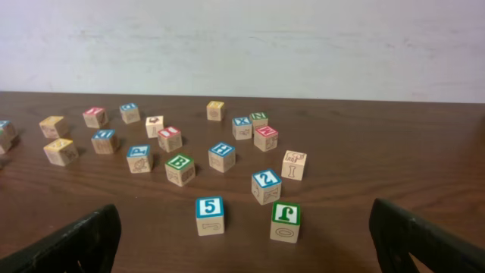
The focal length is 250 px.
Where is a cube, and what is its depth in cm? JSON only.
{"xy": [209, 207], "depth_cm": 27.6}
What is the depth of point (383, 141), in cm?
44.3
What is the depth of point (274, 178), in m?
0.316
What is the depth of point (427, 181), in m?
0.352
